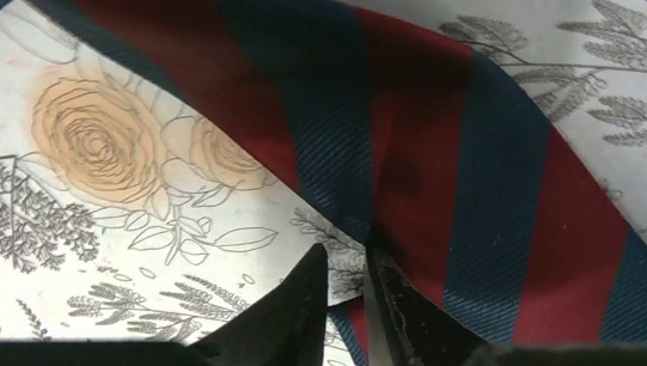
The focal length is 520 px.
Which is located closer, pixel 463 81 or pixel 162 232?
pixel 463 81

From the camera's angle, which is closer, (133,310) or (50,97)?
(50,97)

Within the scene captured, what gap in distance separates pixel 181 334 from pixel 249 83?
0.329 feet

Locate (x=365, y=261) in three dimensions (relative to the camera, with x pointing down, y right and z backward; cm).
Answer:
(2.3, 1.2, -15.1)

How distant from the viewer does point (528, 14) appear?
0.361 feet

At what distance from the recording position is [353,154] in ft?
0.431

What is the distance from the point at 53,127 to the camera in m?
0.149

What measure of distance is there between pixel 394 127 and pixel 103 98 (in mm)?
78

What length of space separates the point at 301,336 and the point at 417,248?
0.064m

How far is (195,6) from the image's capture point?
12.0 centimetres

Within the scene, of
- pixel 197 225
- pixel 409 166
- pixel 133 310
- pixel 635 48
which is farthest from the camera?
pixel 133 310

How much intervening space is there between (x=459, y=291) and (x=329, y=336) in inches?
1.93

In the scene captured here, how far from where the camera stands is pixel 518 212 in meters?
0.130

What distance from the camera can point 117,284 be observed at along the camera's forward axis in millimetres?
176

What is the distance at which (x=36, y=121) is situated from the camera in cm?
14.9

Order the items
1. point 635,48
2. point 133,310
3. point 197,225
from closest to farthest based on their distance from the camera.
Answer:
point 635,48 < point 197,225 < point 133,310

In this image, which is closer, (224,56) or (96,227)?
(224,56)

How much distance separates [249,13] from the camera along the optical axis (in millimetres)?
118

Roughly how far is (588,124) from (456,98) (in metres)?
0.032

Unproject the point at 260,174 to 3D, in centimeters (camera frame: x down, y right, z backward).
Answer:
(-0.2, -1.7, -14.3)

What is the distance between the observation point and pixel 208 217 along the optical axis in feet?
0.506

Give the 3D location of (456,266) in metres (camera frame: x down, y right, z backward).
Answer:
(0.023, 0.037, -0.141)
